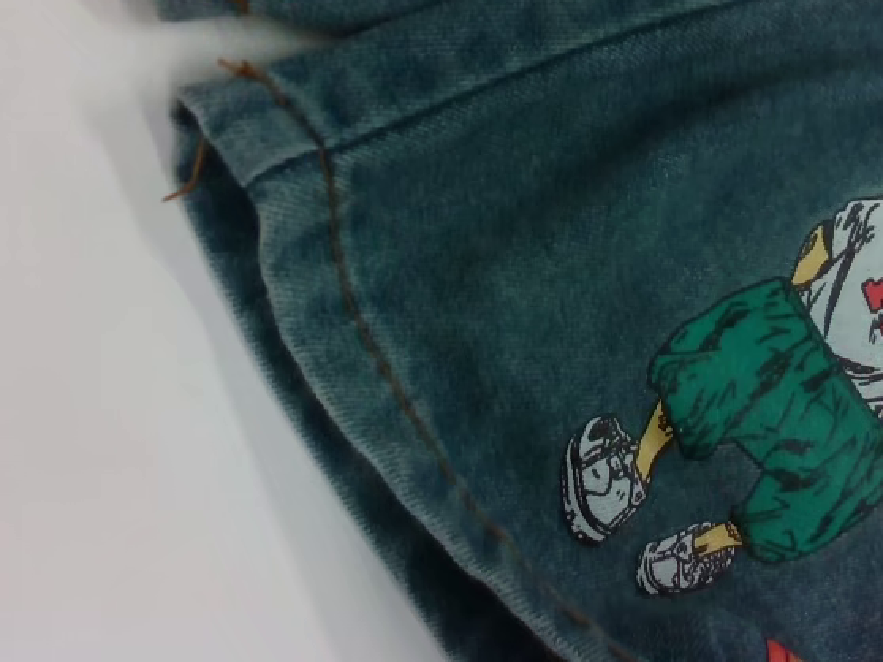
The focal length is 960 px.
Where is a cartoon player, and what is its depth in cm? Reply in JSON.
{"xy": [814, 368], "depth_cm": 21.4}
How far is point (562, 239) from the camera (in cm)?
18.8
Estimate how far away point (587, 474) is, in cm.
18.3
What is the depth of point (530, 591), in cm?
17.8
